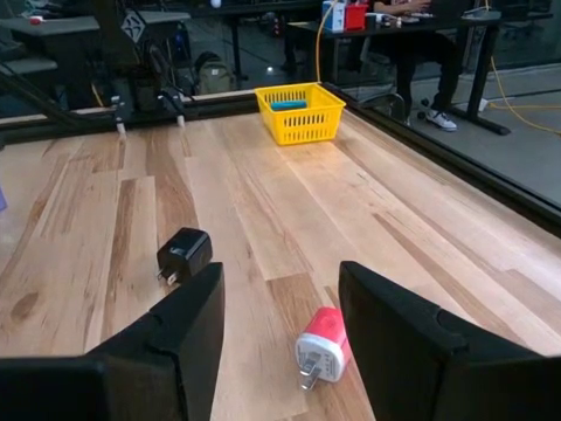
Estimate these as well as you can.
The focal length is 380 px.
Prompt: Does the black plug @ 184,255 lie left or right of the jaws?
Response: In the photo, the black plug @ 184,255 is found to the left of the gripper.

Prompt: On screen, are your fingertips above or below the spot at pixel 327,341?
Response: In the photo, the fingertips are above the spot at pixel 327,341.

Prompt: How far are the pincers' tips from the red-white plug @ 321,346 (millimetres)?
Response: Measured at the fingertips, my distance to the red-white plug @ 321,346 is 130 mm.

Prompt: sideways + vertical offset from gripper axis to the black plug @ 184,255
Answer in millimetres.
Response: In the gripper's frame, pointing the fingers straight at the black plug @ 184,255 calls for a shift of 66 mm to the left and 86 mm down.

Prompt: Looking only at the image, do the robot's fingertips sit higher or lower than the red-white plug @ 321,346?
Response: In the image, the robot's fingertips appear higher than the red-white plug @ 321,346.

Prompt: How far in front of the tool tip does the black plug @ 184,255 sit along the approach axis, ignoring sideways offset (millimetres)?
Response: Along where the gripper points, the separation between its tips and the black plug @ 184,255 is 180 mm.

